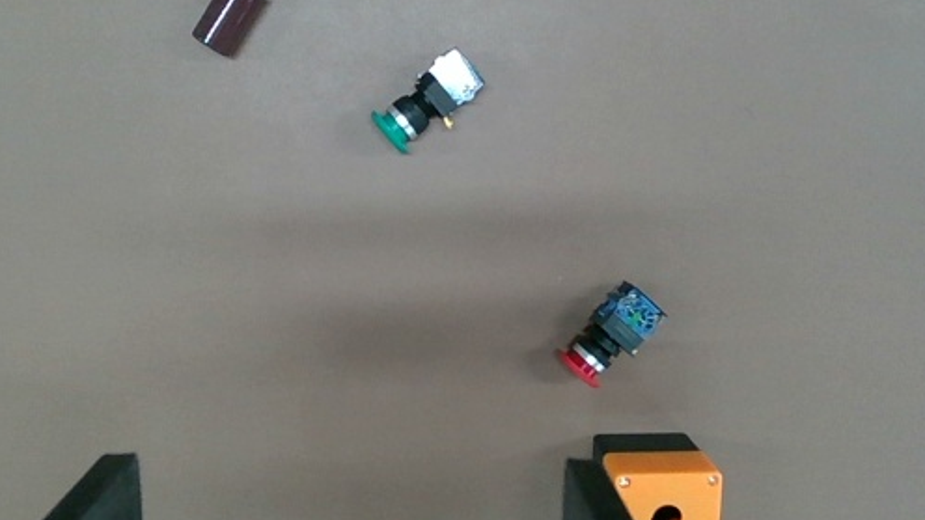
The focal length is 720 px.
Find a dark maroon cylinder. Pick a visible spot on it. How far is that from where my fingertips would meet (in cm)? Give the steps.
Where the fingertips would meet: at (358, 474), depth ≈ 16.4 cm
Dark maroon cylinder: at (237, 2), depth ≈ 49.7 cm
Forward = object depth - fingertip depth = 49.7 - 16.4 = 33.3 cm
Right of the fingertips ≈ -10.5 cm
Down from the fingertips ≈ -20.4 cm
Total distance = √(forward² + right² + down²) = √(33.3² + (-10.5)² + (-20.4)²) = 40.4 cm
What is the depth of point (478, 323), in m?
0.557
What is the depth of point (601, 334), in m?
0.541
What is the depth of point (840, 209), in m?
0.544
